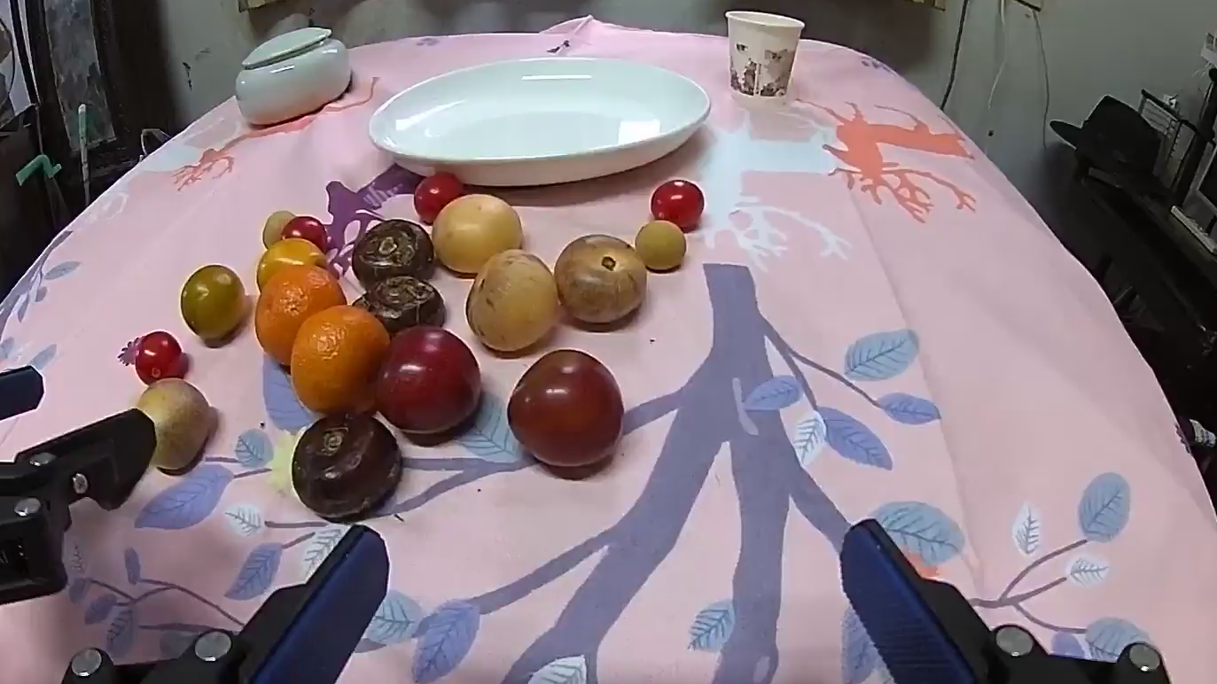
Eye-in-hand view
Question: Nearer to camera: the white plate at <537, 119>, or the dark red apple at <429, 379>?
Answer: The dark red apple.

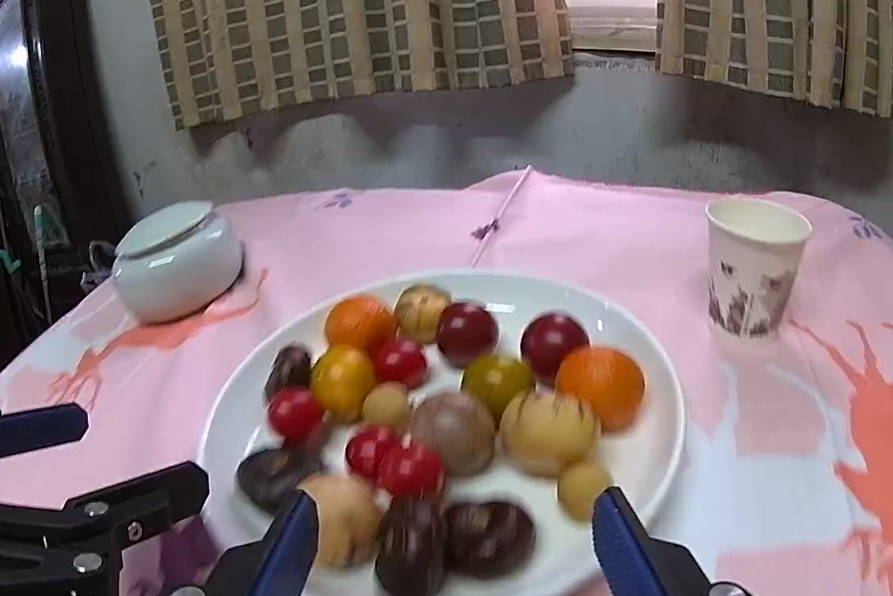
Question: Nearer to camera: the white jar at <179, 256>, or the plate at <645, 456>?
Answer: The plate.

